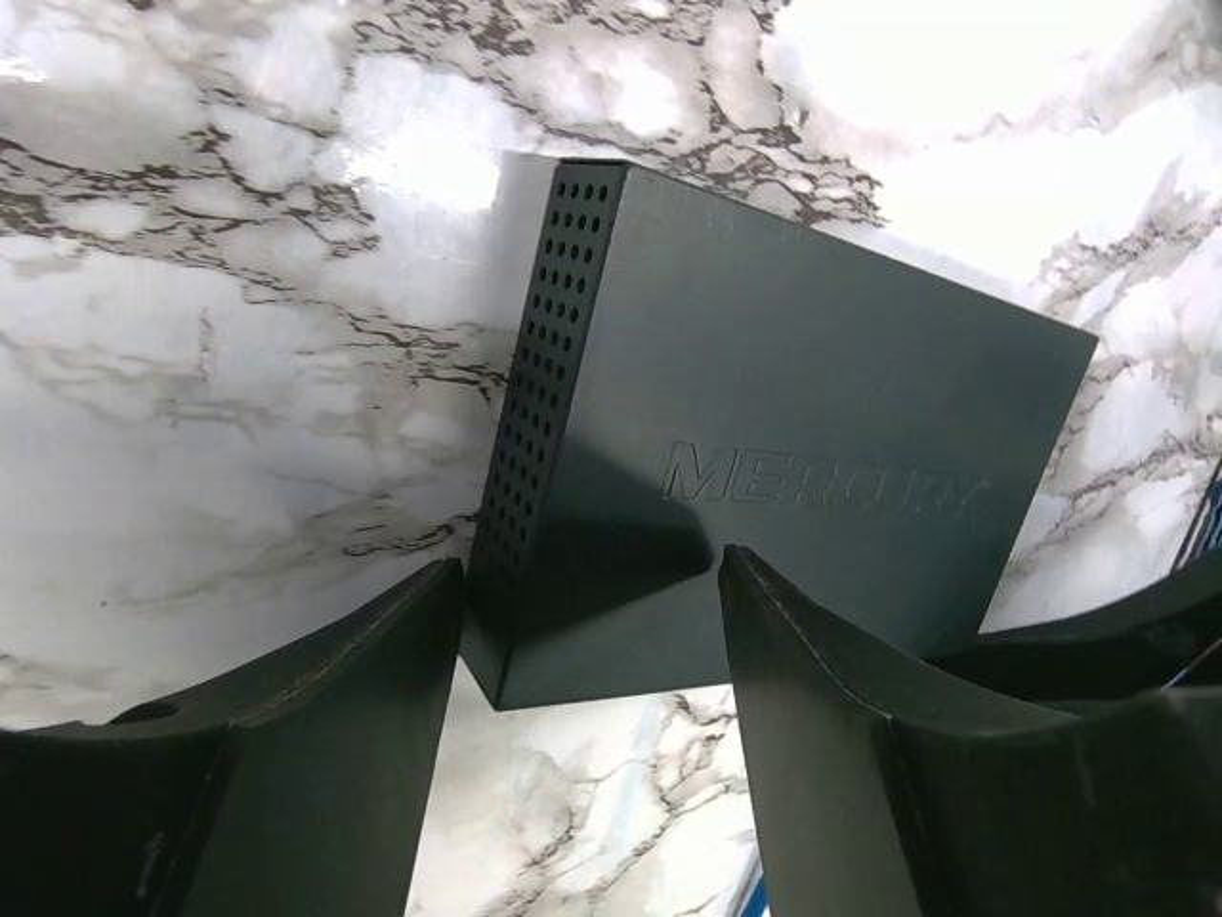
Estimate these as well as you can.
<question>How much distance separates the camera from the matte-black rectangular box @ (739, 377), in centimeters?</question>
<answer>~14.1 cm</answer>
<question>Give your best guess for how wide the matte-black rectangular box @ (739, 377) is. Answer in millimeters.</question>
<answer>~98 mm</answer>
